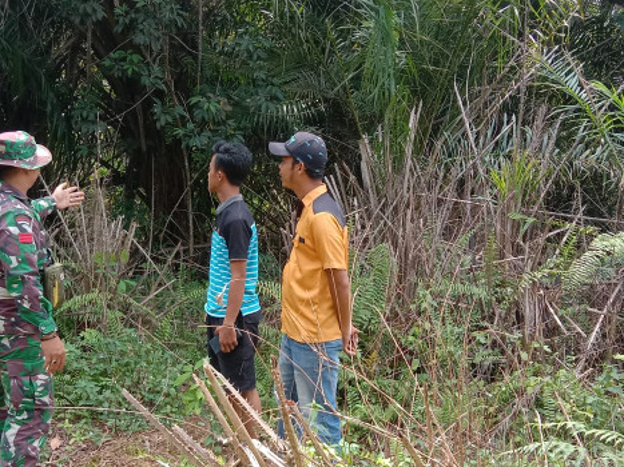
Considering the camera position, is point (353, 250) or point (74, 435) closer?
point (74, 435)

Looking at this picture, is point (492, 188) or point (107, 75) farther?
point (107, 75)

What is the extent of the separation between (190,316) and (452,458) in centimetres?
420

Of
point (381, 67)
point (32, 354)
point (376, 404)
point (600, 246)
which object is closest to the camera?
point (32, 354)

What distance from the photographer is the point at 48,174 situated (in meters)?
8.05

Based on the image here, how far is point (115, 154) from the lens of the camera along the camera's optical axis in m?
8.53

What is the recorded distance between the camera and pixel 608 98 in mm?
6595

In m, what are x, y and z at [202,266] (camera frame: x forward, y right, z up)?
(8.11, -1.05, -0.31)

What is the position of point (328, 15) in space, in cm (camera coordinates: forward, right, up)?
(840, 14, 208)

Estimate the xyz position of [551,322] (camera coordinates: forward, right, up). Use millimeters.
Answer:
(5906, 1608, -606)

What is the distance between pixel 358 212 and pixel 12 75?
365cm

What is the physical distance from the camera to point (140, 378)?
5435mm

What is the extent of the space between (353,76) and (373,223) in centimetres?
193

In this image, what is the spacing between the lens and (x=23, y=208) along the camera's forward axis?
3613 millimetres

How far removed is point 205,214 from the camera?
28.5 ft

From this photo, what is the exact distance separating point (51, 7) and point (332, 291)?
5.28 m

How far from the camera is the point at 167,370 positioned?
5527mm

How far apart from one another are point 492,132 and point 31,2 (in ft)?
13.9

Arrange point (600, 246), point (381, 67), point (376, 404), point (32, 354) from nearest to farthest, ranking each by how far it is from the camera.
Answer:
point (32, 354), point (376, 404), point (600, 246), point (381, 67)

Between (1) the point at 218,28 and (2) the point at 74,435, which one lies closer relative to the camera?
(2) the point at 74,435

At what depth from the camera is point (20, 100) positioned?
841 centimetres

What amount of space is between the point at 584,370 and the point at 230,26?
4722 millimetres

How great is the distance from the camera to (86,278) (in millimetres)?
6119
